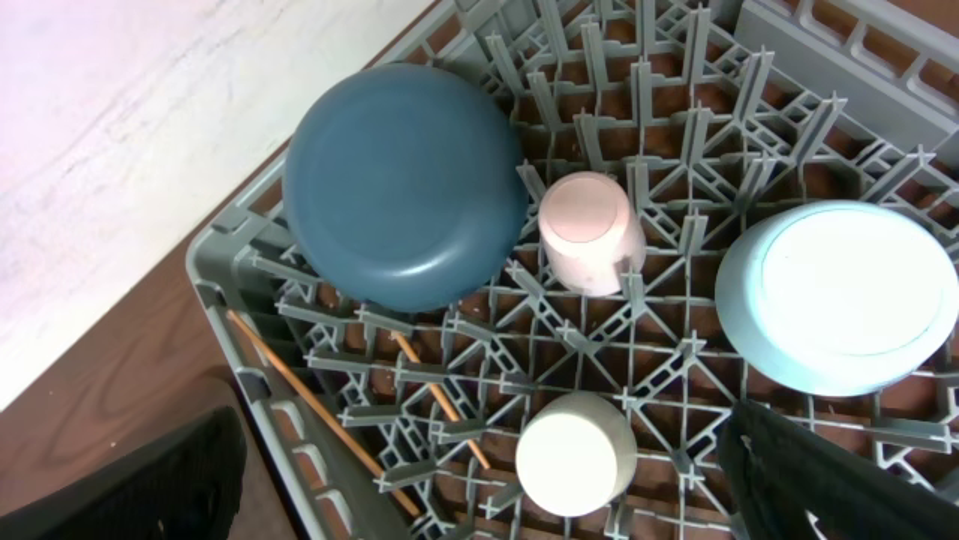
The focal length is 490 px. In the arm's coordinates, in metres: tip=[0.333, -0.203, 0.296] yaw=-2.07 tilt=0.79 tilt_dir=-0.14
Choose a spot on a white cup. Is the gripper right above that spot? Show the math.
White cup: pixel (577, 441)
Going straight down, the gripper lands at: (593, 427)
Offset right in the image ≈ -0.010 m
Offset up in the image ≈ -0.008 m
Image right, in the arm's axes = (cos(yaw), sin(yaw)) = (cos(-2.07), sin(-2.07)) = (-0.479, -0.878)
Image up, in the arm's axes = (-sin(yaw), cos(yaw)) = (0.878, -0.479)
Move = offset right × image right + offset up × image up = -0.010 × (-0.479, -0.878) + (-0.008) × (0.878, -0.479) = (-0.002, 0.013) m
Target = tip + move = (0.333, -0.203) + (-0.002, 0.013) = (0.331, -0.190) m
Length of the move = √((-0.002)² + 0.013²) = 0.013 m
Lined up (within 0.02 m)? 0.013 < 0.02, so yes
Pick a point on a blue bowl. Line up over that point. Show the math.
Blue bowl: pixel (405, 192)
Going straight down, the gripper lands at: (593, 427)
Offset right in the image ≈ -0.122 m
Offset up in the image ≈ 0.161 m
Image right, in the arm's axes = (cos(yaw), sin(yaw)) = (cos(-2.07), sin(-2.07)) = (-0.479, -0.878)
Image up, in the arm's axes = (-sin(yaw), cos(yaw)) = (0.878, -0.479)
Move = offset right × image right + offset up × image up = -0.122 × (-0.479, -0.878) + 0.161 × (0.878, -0.479) = (0.200, 0.030) m
Target = tip + move = (0.333, -0.203) + (0.200, 0.030) = (0.533, -0.173) m
Length of the move = √(0.200² + 0.030²) = 0.202 m
Lined up before the move (within 0.02 m)? 0.202 ≥ 0.02, so no
